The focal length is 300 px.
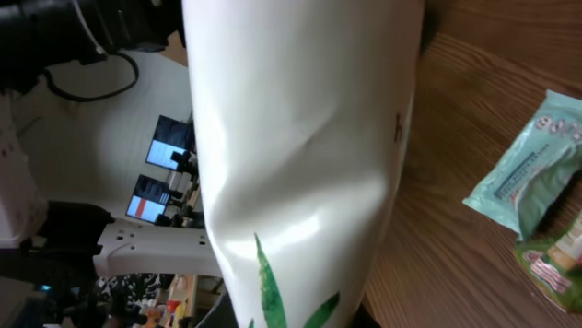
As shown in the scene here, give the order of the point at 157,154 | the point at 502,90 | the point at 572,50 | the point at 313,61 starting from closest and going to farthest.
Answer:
the point at 313,61 < the point at 572,50 < the point at 502,90 < the point at 157,154

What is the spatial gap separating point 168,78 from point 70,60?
3.11 m

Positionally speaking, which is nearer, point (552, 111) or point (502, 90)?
point (552, 111)

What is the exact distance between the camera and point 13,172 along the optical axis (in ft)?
0.99

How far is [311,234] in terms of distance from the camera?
0.07m

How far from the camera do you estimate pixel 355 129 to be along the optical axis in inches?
2.70

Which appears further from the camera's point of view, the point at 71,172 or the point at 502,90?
the point at 71,172

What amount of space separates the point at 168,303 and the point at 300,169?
6.083ft

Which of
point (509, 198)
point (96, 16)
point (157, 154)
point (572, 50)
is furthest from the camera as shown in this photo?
point (157, 154)

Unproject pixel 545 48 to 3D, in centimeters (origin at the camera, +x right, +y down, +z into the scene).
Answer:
(27.3, -12.4, 31.9)

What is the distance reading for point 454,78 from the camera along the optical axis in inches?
16.48

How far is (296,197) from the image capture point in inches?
2.73

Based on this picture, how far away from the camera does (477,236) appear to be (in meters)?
0.32

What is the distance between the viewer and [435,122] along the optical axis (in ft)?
1.39

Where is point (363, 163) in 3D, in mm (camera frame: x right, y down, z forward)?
(17, 0, 71)

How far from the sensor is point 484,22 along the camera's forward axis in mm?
403

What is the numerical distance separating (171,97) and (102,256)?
2.96m

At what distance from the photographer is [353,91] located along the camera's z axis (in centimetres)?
6.6

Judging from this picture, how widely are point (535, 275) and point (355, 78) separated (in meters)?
0.25

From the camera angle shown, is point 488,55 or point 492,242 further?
point 488,55

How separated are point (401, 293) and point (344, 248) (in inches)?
14.11

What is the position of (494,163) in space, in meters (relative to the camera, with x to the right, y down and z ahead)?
(0.223, 0.000, 0.326)

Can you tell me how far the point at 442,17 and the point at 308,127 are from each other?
53.7 centimetres
